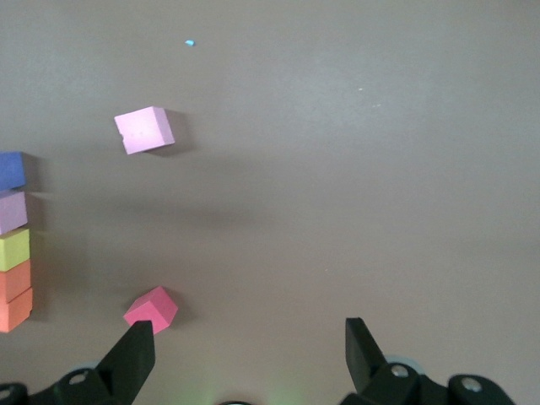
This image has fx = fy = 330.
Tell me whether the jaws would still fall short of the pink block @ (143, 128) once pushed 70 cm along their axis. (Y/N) N.
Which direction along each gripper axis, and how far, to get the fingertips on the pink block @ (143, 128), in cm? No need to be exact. Left 18 cm, up 14 cm, forward 36 cm.
